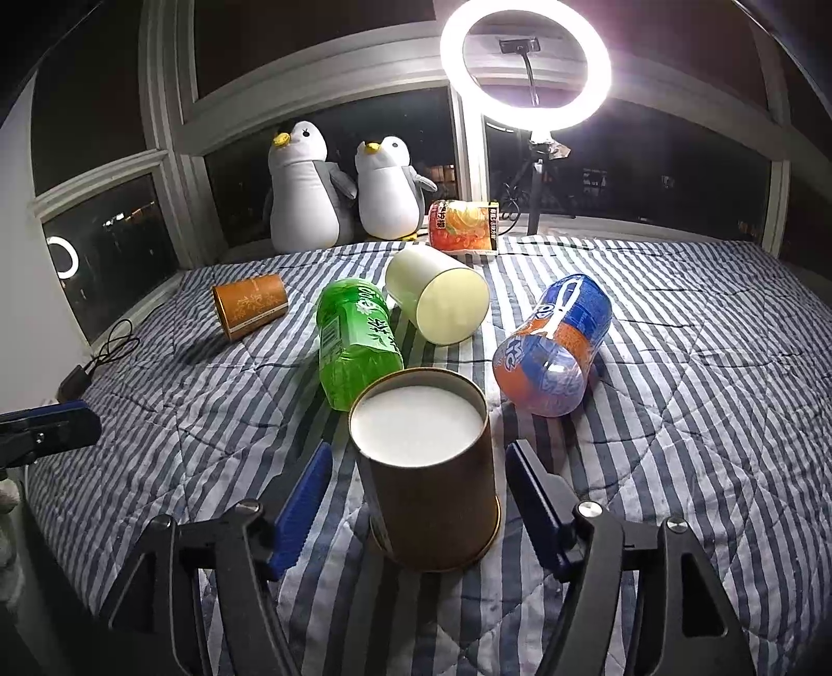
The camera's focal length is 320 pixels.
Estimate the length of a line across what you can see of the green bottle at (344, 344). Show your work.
Real span ~ 5.5 cm
Edge pixels: (319, 352), (391, 331)
Span in pixels = sqrt((391 - 319)**2 + (352 - 331)**2) = 75 px
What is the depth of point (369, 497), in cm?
12.2
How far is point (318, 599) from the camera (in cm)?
13.0
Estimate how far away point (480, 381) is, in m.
0.252
